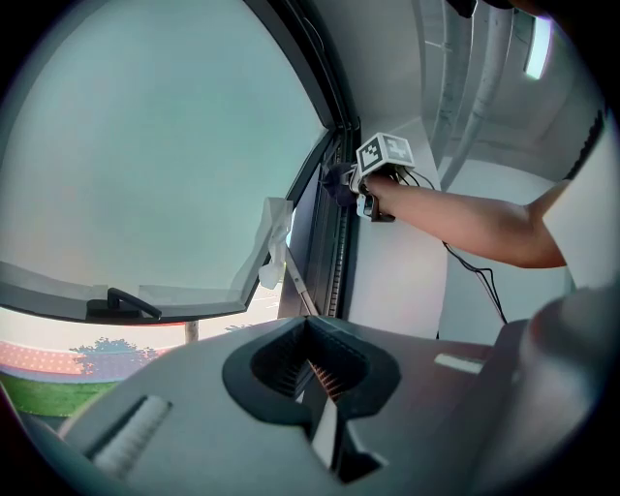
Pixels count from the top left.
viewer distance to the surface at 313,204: 508 millimeters
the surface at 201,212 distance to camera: 279 millimeters
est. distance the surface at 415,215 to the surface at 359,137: 466 millimeters
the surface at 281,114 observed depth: 332 millimeters
